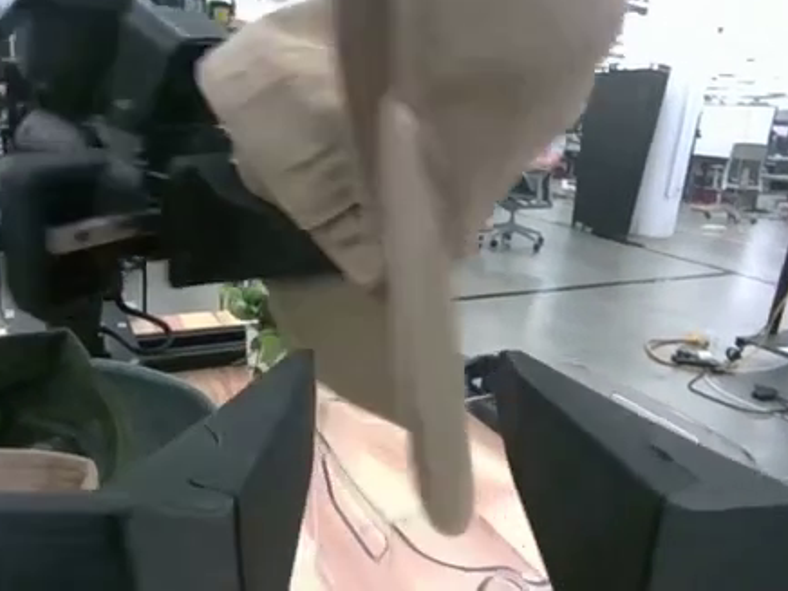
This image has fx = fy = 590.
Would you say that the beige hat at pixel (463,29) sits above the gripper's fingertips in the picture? yes
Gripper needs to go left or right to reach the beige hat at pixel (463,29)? right
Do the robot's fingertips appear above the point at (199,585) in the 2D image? yes
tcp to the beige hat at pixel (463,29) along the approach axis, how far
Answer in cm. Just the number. 4.2
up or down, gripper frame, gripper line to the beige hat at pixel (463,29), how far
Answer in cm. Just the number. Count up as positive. +6.0
